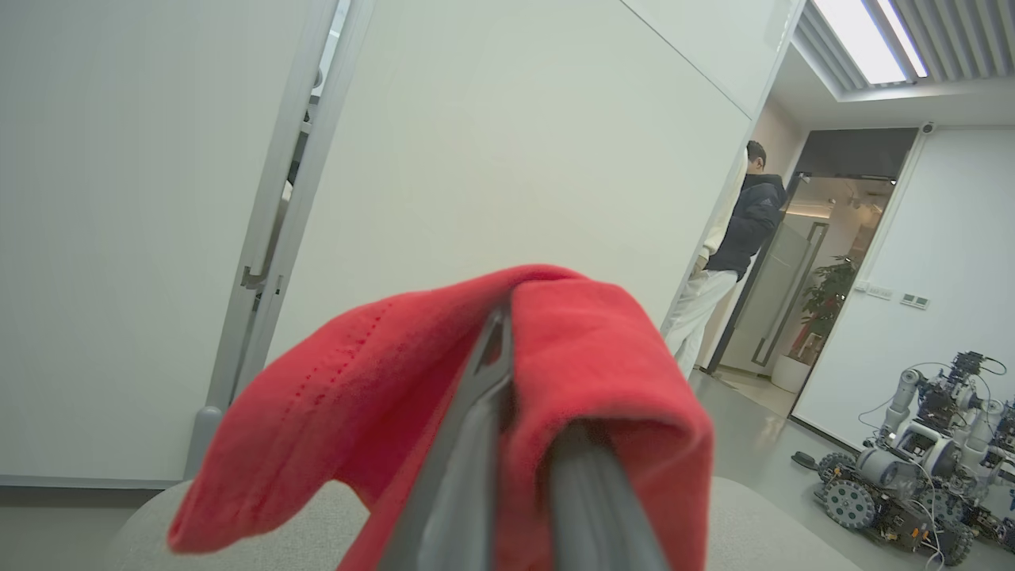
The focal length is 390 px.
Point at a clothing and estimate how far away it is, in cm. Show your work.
Pixel: (756, 216)
Endpoints: (731, 269), (773, 175)
Span in pixels = √((773 - 731)² + (269 - 175)²) = 103 px
Physical span ≈ 53.8 cm
Distance = focal length · physical span / span in pixels = 390 · 53.8 / 103 = 203.7 cm
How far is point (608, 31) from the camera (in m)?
0.826
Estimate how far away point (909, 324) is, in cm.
264.1
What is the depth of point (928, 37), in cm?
242.1
